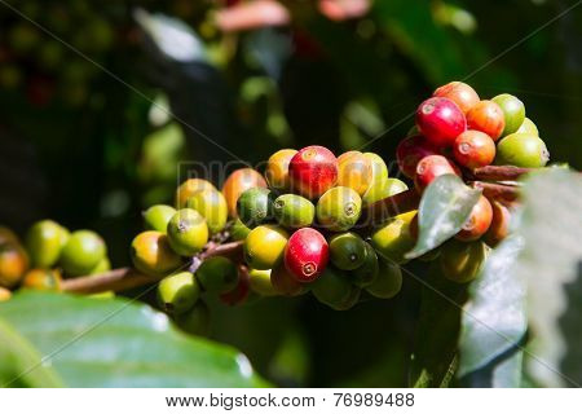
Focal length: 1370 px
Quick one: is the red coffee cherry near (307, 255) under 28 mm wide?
Yes.
